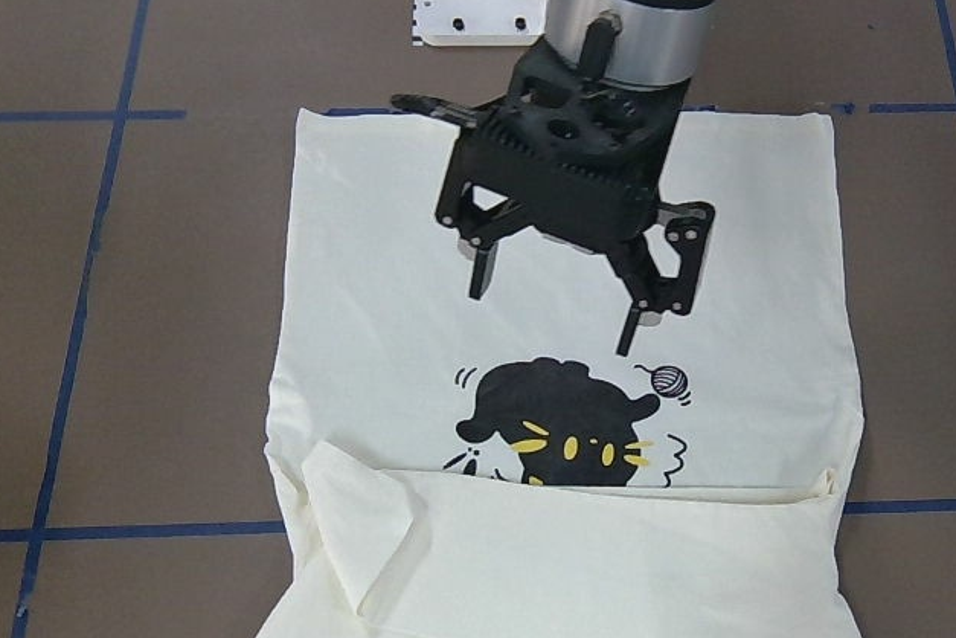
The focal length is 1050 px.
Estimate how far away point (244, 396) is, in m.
0.867
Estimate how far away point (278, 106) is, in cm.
98.6
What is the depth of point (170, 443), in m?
0.847
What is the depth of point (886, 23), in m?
1.065
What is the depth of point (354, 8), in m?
1.040
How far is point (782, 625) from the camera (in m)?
0.785
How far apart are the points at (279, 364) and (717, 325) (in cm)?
37.1
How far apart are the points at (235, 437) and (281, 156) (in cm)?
27.5
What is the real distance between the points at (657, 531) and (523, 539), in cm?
10.5
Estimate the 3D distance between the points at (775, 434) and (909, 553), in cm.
14.2
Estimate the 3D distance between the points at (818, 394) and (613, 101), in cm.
46.8
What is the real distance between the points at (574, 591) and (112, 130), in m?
0.606
